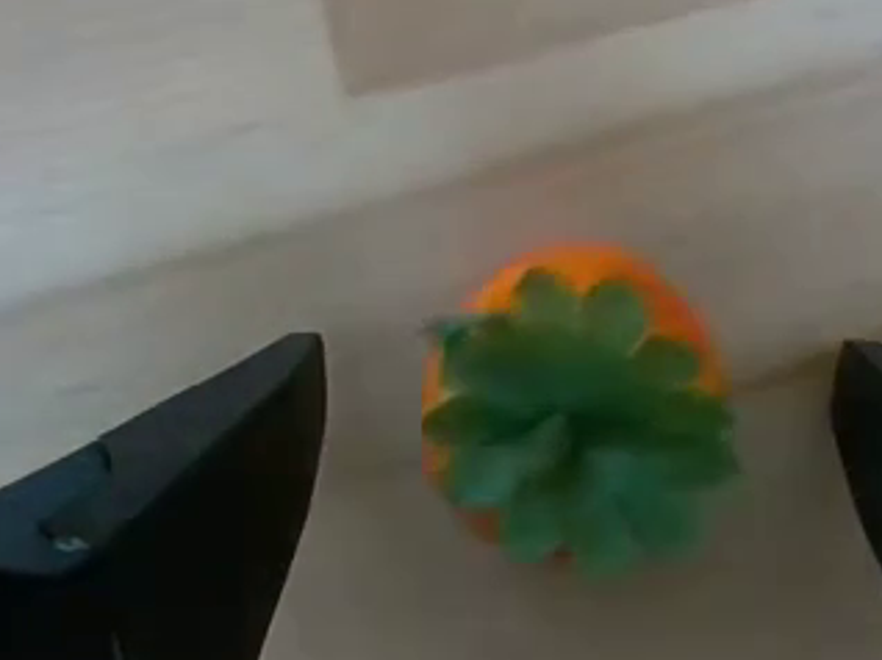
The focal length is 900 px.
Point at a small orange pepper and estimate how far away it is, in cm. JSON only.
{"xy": [567, 403], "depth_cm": 8.6}
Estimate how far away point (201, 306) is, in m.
0.12
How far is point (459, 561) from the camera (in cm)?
11.7
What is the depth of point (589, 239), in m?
0.11
